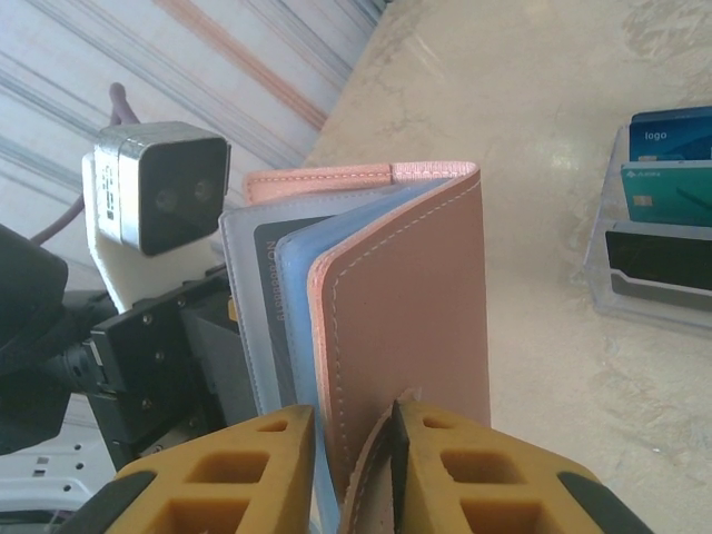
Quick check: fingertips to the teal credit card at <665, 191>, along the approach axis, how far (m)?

0.199 meters

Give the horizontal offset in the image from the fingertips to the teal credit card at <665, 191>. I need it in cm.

right: 19.4 centimeters

